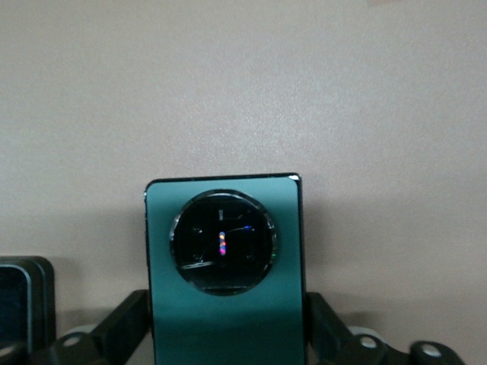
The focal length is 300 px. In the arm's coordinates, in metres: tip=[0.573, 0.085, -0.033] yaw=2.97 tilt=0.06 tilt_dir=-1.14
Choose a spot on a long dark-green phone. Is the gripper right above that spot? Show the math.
Long dark-green phone: pixel (226, 320)
Where the gripper would land: (227, 297)
Offset right in the image ≈ 0.003 m
Offset up in the image ≈ 0.007 m (as if seen from straight overhead; perspective puts the point's pixel below the landing spot)
Image right, in the arm's axes = (cos(yaw), sin(yaw)) = (cos(2.97), sin(2.97)) = (-0.985, 0.171)
Image up, in the arm's axes = (-sin(yaw), cos(yaw)) = (-0.171, -0.985)
Move = offset right · image right + offset up · image up = 0.003 · (-0.985, 0.171) + 0.007 · (-0.171, -0.985) = (-0.004, -0.006) m
New position = tip + move = (0.573, 0.085) + (-0.004, -0.006) = (0.569, 0.079) m
Length of the move = √((-0.004)² + (-0.006)²) = 0.007 m
Lined up (within 0.02 m)? 0.007 < 0.02, so yes
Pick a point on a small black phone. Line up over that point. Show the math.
Small black phone: pixel (23, 300)
Where the gripper would land: (227, 297)
Offset right in the image ≈ -0.088 m
Offset up in the image ≈ 0.014 m
Image right, in the arm's axes = (cos(yaw), sin(yaw)) = (cos(2.97), sin(2.97)) = (-0.985, 0.171)
Image up, in the arm's axes = (-sin(yaw), cos(yaw)) = (-0.171, -0.985)
Move = offset right · image right + offset up · image up = -0.088 · (-0.985, 0.171) + 0.014 · (-0.171, -0.985) = (0.084, -0.029) m
New position = tip + move = (0.573, 0.085) + (0.084, -0.029) = (0.657, 0.056) m
Length of the move = √(0.084² + (-0.029)²) = 0.089 m
Lined up before the move (within 0.02 m)? 0.089 ≥ 0.02, so no
